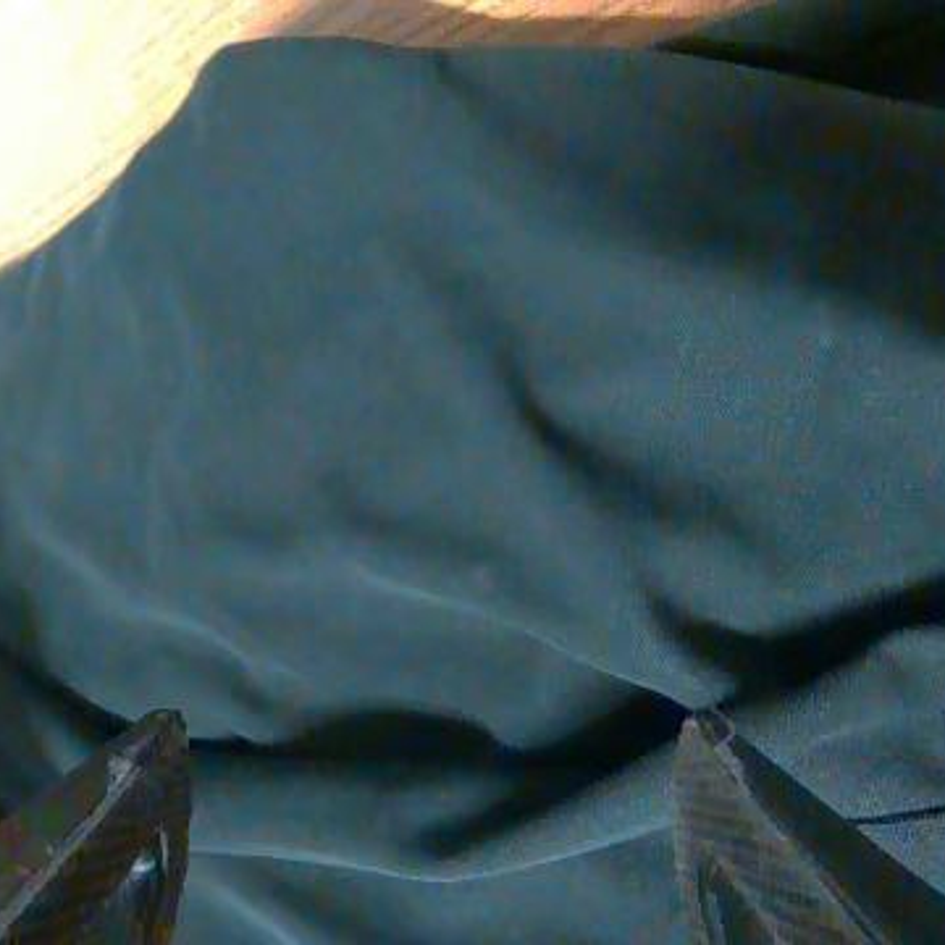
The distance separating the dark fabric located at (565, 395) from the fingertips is 11.6 centimetres.
